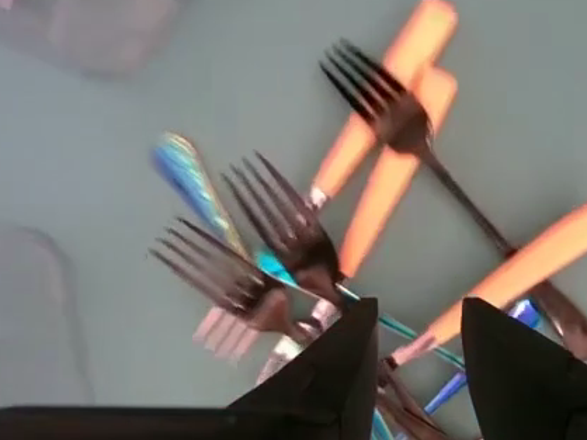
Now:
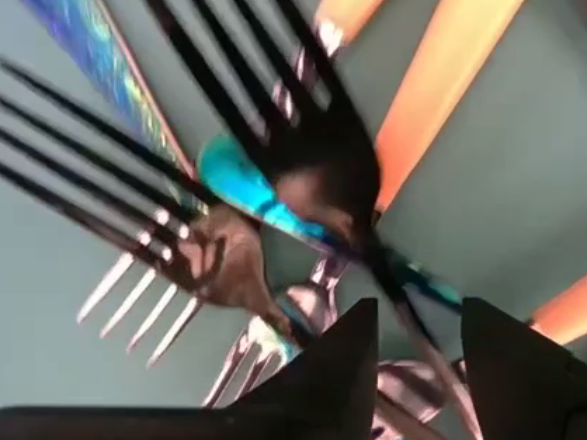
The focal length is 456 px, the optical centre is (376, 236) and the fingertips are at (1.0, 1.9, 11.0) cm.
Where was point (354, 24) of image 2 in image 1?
[330, 192]
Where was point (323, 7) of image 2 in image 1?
[315, 184]
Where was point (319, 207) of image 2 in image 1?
[312, 279]
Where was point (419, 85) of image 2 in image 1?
[360, 220]
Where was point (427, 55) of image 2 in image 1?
[364, 205]
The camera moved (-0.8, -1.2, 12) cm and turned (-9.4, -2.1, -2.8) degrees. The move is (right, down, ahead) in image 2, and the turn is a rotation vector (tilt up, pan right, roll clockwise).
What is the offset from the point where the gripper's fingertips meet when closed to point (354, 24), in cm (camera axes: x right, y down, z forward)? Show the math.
Match in image 1: (330, 192)
Lens distortion: small
Corrected for the turn = (330, 192) rotated by (9.4, 2.1, 2.8) degrees = (350, 113)
Parallax in y = 113 - 24 = 89 px
Pixels from centre = 113 - 236 = -123 px
Depth = (focal length * move down - pixels from centre * move ahead) / parallax = (456 * (-1.2) - (-123) * 12) / 89 = (-547.2 - (-1476)) / 89 = 928.8 / 89 = 10.4 cm
Right of the camera = (x - centre x) * depth / focal length = (354 - 376) * 10.4 / 456 = -0.5 cm
Down from the camera = (y - centre y) * depth / focal length = (24 - 236) * 10.4 / 456 = -4.8 cm
Offset = (right, down, depth) - fingertips = (-0.5, -4.8, 10.4) - (1.0, 1.9, 11.0) = (-1.5, -6.7, -0.6) cm
Is that point where the fingertips would close? no
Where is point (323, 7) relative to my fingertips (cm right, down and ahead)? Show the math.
Match in image 1: (315, 184)
Lens distortion: small
Corrected for the turn = (315, 184) rotated by (9.4, 2.1, 2.8) degrees = (335, 104)
Parallax in y = 104 - 7 = 97 px
Pixels from centre = 104 - 236 = -132 px
Depth = (focal length * move down - pixels from centre * move ahead) / parallax = (456 * (-1.2) - (-132) * 12) / 97 = (-547.2 - (-1584)) / 97 = 1036.8 / 97 = 10.7 cm
Right of the camera = (x - centre x) * depth / focal length = (323 - 376) * 10.7 / 456 = -1.2 cm
Down from the camera = (y - centre y) * depth / focal length = (7 - 236) * 10.7 / 456 = -5.4 cm
Offset = (right, down, depth) - fingertips = (-1.2, -5.4, 10.7) - (1.0, 1.9, 11.0) = (-2.2, -7.3, -0.3) cm
Is that point where the fingertips would close? no
